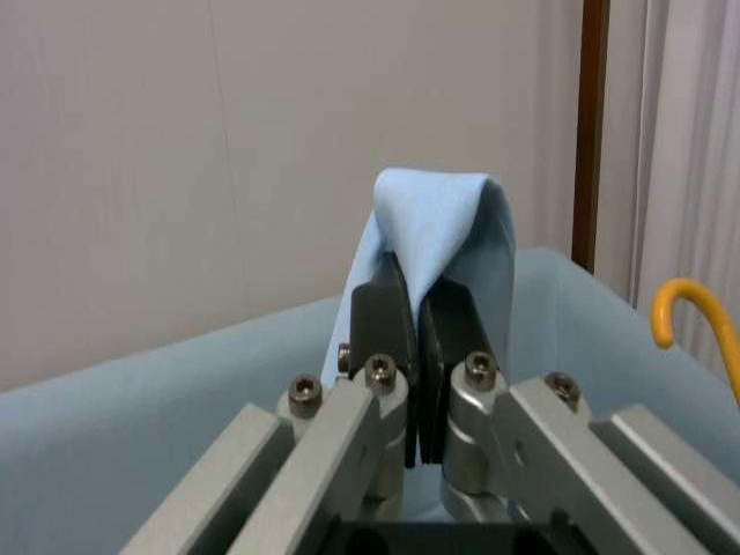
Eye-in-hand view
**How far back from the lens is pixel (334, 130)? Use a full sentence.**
The distance from the camera to pixel (334, 130) is 0.702 m.

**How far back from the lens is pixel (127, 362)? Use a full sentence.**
The distance from the camera to pixel (127, 362) is 0.533 m.

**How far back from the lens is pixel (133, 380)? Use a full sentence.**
The distance from the camera to pixel (133, 380) is 0.521 m.

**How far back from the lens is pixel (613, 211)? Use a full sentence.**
The distance from the camera to pixel (613, 211) is 1.049 m.

